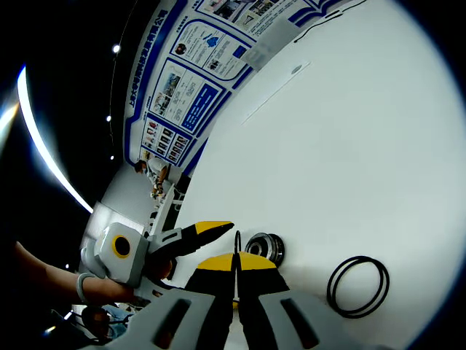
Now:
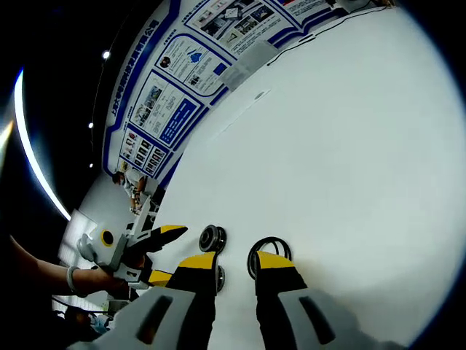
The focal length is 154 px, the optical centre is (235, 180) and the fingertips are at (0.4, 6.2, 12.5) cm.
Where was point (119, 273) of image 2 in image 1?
[142, 291]
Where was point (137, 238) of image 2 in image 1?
[163, 241]
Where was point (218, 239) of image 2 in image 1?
[275, 253]
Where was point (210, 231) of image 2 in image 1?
[262, 243]
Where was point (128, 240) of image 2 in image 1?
[150, 243]
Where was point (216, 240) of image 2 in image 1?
[274, 255]
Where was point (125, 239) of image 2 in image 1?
[146, 242]
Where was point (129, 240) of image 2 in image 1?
[150, 243]
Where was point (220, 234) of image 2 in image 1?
[278, 246]
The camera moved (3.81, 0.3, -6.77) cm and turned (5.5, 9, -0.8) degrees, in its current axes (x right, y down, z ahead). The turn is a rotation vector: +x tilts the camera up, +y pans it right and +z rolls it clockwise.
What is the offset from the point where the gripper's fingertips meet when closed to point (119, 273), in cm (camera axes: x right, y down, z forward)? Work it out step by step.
In image 1: (142, 291)
Lens distortion: too large to triangulate
Depth by eye ≈ 15.7 cm
Right of the camera ≈ -18.2 cm
Down from the camera ≈ 14.6 cm
Offset = (right, down, depth) - fingertips = (-18.2, 14.6, 15.7) - (0.4, 6.2, 12.5) = (-18.6, 8.4, 3.2) cm
Would the fingertips close on that exact spot? no
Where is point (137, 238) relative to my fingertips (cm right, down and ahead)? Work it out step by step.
In image 1: (163, 241)
Lens distortion: too large to triangulate
Depth by eye ≈ 21.8 cm
Right of the camera ≈ -17.2 cm
Down from the camera ≈ 10.3 cm
Offset = (right, down, depth) - fingertips = (-17.2, 10.3, 21.8) - (0.4, 6.2, 12.5) = (-17.6, 4.1, 9.3) cm
Would the fingertips close on that exact spot? no
